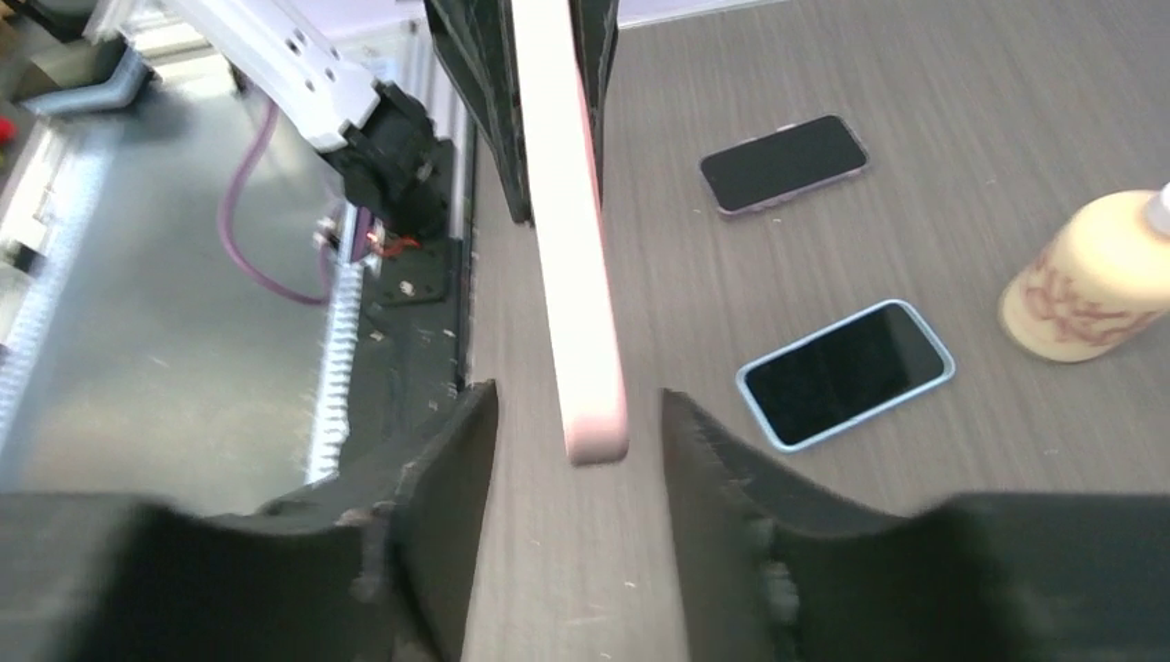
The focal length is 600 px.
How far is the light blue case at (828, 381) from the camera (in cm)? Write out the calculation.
Real span ≈ 15.6 cm
Opposite edges: (754, 416), (933, 332)
Span in the image = √((933 − 754)² + (416 − 332)²) = 198 px
Distance = focal length × real span / span in the image = 600 × 15.6 / 198 = 47.3 cm
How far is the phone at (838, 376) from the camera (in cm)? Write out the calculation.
Real span ≈ 15.8 cm
Opposite edges: (754, 416), (935, 332)
Span in the image = √((935 − 754)² + (416 − 332)²) = 200 px
Distance = focal length × real span / span in the image = 600 × 15.8 / 200 = 47.4 cm
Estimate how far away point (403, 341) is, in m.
0.551
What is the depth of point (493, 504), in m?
0.476
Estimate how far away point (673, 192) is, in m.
0.576
